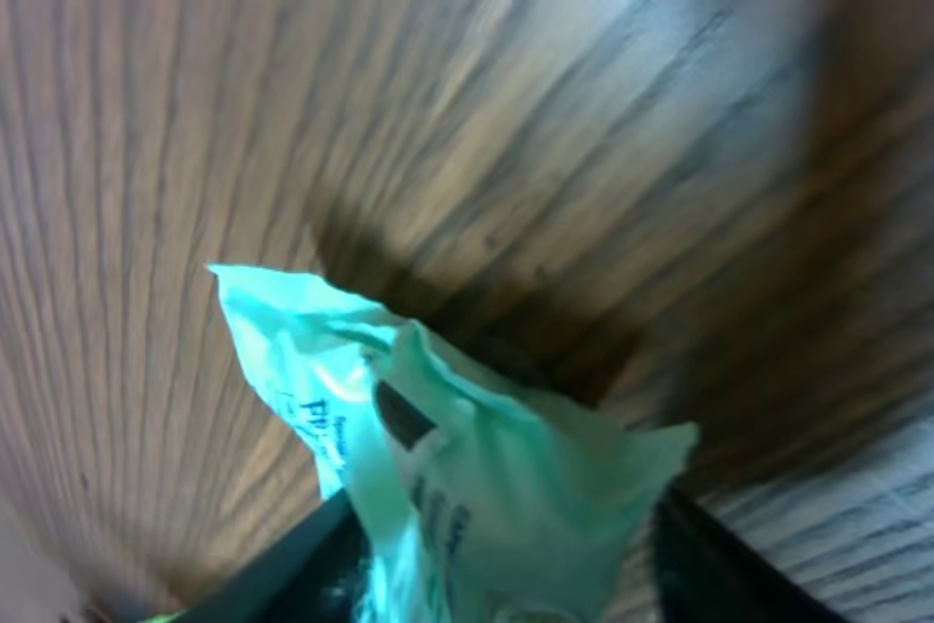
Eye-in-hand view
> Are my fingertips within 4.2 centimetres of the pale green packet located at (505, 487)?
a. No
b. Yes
b.
